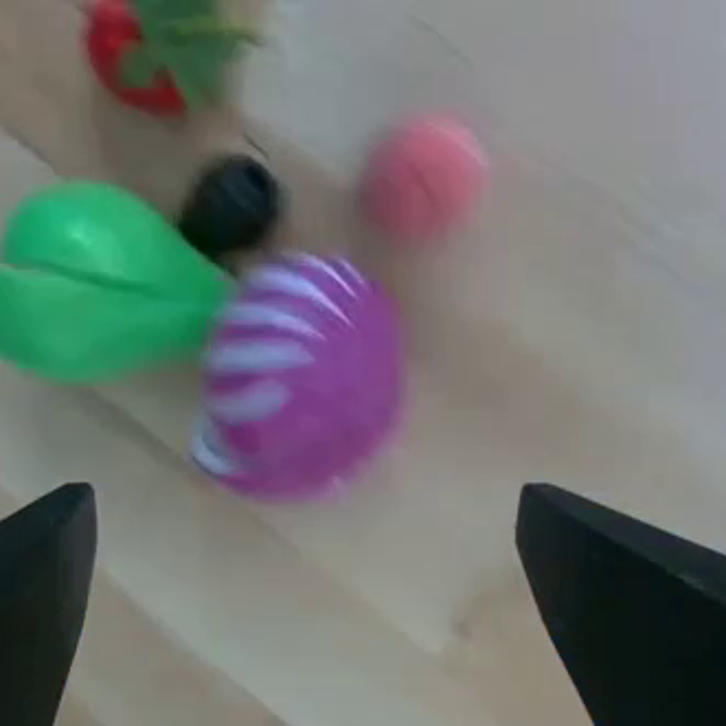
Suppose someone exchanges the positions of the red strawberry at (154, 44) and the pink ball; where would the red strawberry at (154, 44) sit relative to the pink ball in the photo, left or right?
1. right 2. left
1
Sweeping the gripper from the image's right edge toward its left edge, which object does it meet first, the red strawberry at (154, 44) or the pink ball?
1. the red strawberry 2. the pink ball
2
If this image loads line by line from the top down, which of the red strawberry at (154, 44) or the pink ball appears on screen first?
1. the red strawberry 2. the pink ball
1
